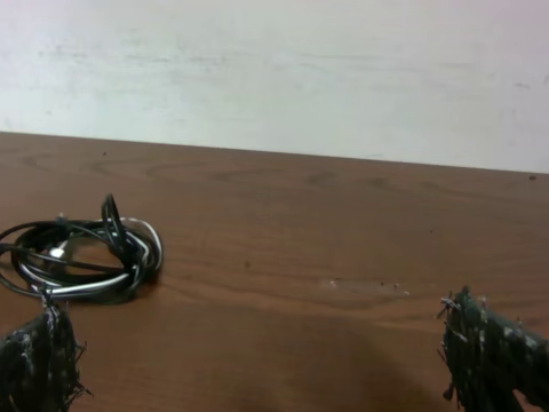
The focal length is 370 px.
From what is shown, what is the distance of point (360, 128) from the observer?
1.864 feet

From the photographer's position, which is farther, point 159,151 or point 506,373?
point 159,151

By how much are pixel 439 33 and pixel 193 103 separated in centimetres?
35.9

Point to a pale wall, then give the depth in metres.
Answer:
(349,69), 0.528 metres

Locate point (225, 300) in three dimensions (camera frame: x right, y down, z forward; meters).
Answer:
(-0.043, 0.083, 0.324)

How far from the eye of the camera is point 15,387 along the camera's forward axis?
0.07 meters

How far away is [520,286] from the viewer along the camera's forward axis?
357mm

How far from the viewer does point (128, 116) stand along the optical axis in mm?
598

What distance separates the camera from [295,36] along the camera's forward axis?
0.51m

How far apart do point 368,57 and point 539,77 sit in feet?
0.74

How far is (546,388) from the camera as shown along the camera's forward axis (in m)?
0.06

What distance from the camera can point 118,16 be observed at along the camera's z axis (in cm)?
52.4

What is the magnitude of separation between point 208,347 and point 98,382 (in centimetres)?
8.0

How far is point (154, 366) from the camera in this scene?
26.5 cm

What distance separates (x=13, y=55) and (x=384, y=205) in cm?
61.6

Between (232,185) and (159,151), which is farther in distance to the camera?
(159,151)

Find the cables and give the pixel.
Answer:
[73, 262]

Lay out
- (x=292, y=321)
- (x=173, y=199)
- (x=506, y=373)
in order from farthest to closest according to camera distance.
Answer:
(x=173, y=199)
(x=292, y=321)
(x=506, y=373)

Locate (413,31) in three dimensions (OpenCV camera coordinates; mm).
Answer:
(183, -231, 497)
